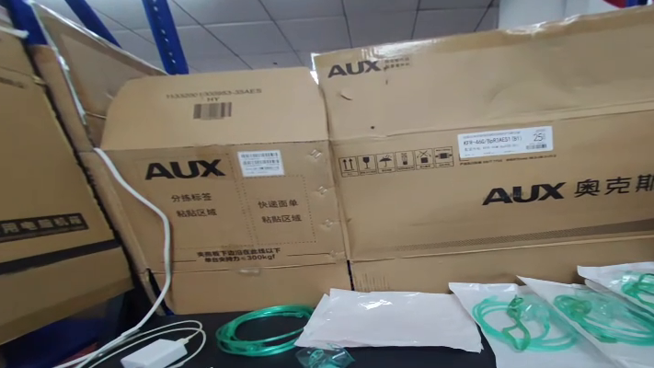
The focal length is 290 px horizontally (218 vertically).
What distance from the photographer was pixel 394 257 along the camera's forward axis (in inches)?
18.53

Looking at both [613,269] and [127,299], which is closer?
[613,269]

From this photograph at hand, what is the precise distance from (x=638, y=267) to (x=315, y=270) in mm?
581

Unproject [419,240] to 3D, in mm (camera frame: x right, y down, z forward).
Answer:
(156, 121, 461)

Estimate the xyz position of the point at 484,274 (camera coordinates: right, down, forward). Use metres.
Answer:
(0.278, 0.205, 0.442)

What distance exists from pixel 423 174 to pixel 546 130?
204mm

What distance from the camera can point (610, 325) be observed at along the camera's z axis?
0.28 m

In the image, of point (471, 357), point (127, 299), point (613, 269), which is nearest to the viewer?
point (471, 357)

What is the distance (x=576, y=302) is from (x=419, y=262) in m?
0.26

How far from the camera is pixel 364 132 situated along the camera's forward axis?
1.637 feet

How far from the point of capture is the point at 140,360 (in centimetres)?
37.2

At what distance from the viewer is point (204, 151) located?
0.53m

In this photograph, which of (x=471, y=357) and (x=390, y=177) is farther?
(x=390, y=177)

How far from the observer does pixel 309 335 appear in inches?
14.51

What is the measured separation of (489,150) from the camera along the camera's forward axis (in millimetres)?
439

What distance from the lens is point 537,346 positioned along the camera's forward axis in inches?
10.59

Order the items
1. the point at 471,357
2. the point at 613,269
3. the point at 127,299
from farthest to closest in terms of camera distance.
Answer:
the point at 127,299
the point at 613,269
the point at 471,357

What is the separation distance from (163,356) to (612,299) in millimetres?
665

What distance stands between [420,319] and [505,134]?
0.40 m

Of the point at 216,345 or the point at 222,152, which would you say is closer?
the point at 216,345

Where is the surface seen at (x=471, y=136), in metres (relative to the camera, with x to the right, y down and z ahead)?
(0.223, -0.098, 0.450)

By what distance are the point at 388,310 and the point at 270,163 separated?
0.36 metres

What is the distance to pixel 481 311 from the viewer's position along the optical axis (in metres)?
0.36
